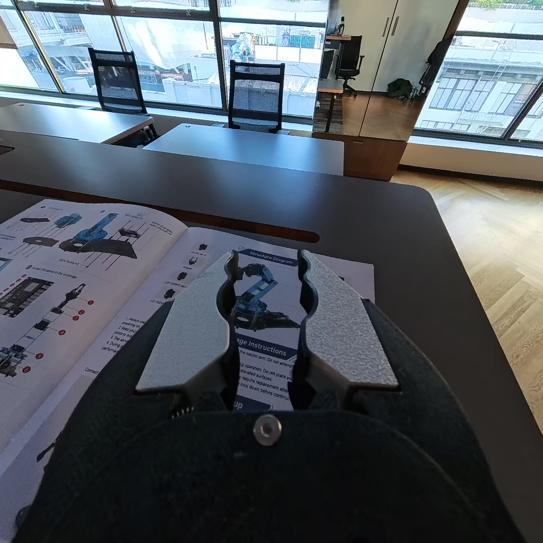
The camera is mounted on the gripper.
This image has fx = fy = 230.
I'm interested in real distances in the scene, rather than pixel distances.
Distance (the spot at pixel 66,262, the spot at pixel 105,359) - 11 centimetres
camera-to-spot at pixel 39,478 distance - 12 centimetres
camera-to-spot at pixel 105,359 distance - 16 centimetres
